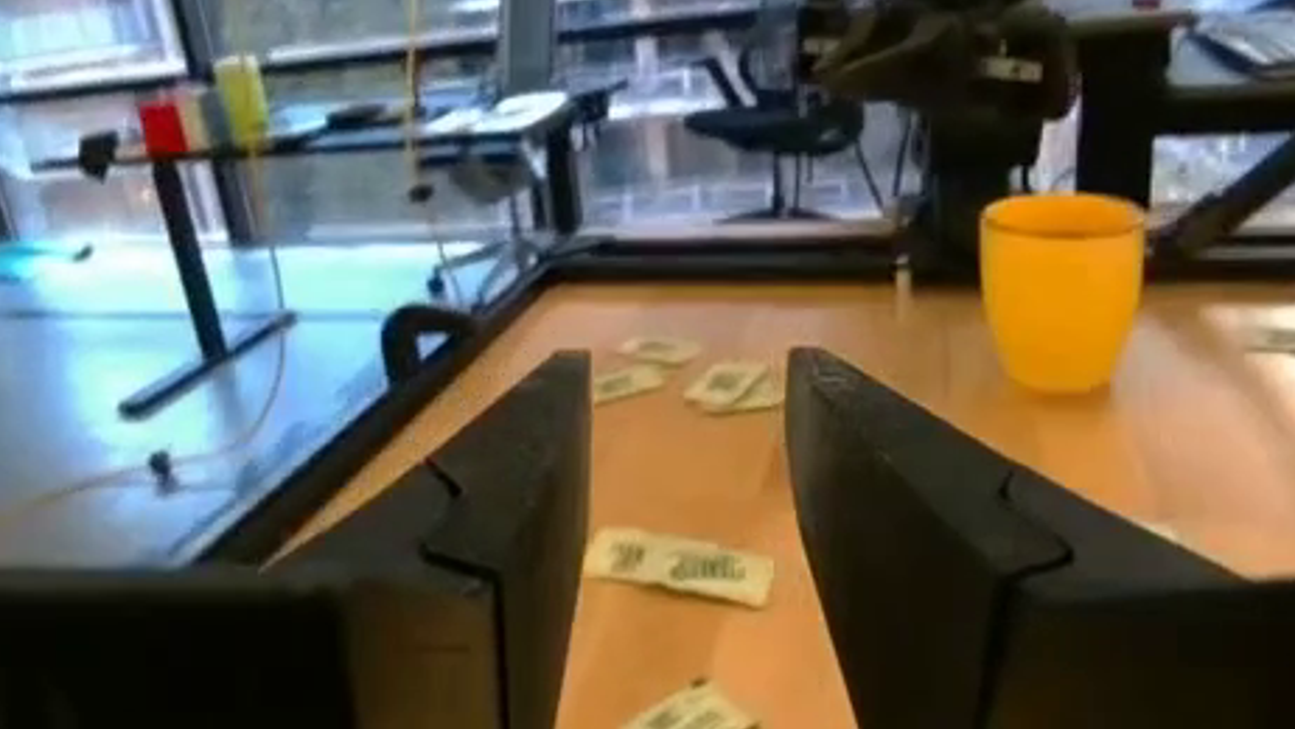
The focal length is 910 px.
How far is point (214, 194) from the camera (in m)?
3.754
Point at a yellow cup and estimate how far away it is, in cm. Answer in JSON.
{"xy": [1058, 239], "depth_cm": 50.4}
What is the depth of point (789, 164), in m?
3.134
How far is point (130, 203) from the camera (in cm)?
416.3
